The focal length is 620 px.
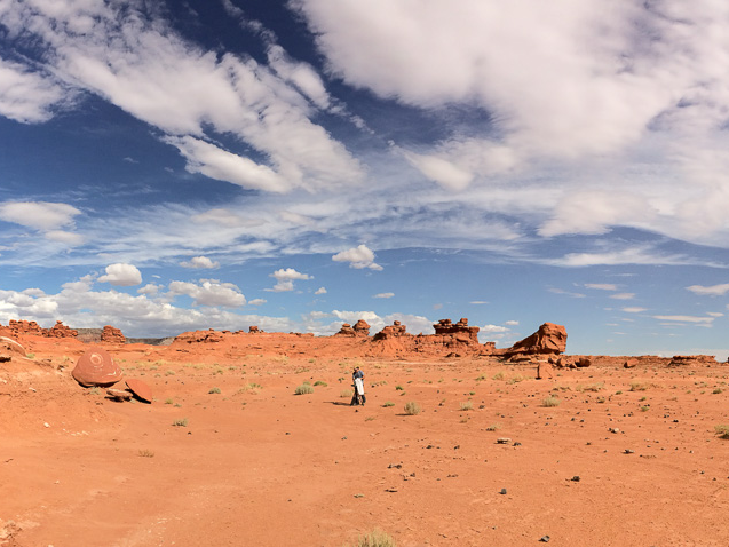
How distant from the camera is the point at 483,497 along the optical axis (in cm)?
1050

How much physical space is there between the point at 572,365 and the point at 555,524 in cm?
4061

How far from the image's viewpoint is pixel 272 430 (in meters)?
18.7

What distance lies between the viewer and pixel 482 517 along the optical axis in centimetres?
933

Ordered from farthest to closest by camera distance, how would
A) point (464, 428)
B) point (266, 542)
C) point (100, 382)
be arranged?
1. point (100, 382)
2. point (464, 428)
3. point (266, 542)

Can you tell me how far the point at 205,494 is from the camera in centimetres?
1124

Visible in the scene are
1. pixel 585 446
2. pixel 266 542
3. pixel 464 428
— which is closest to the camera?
pixel 266 542

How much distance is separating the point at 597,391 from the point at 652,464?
1500 cm

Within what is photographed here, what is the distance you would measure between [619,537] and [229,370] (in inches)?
1890

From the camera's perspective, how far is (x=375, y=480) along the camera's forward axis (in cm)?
1214

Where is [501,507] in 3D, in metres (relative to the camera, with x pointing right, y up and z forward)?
(2.28, -3.80, 9.86)

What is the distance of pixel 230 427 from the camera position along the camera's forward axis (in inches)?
756

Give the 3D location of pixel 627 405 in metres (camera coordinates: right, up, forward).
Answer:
(9.97, -4.96, 22.32)

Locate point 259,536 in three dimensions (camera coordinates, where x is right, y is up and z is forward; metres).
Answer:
(-1.41, -3.67, 8.80)

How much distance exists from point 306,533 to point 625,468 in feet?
23.7

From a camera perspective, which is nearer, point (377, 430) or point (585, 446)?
point (585, 446)

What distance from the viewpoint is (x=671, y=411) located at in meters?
20.5

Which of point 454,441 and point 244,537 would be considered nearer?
point 244,537

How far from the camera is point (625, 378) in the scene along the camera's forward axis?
36.3 metres

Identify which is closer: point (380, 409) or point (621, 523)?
point (621, 523)

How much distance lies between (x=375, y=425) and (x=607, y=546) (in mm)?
12261

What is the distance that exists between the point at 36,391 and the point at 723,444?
17670mm

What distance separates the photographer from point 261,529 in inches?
359
